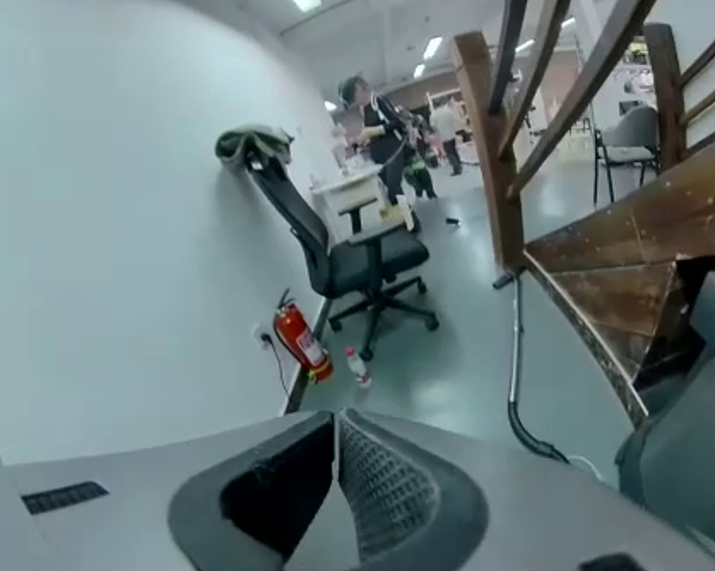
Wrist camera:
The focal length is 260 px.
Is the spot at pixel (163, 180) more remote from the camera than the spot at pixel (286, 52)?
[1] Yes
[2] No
[2]
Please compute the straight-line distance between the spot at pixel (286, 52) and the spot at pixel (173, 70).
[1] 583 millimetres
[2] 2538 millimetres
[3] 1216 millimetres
[2]
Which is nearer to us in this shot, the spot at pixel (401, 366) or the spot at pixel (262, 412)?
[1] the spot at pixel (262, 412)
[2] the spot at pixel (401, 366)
[1]
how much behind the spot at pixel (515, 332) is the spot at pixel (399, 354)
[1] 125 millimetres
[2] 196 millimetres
[2]
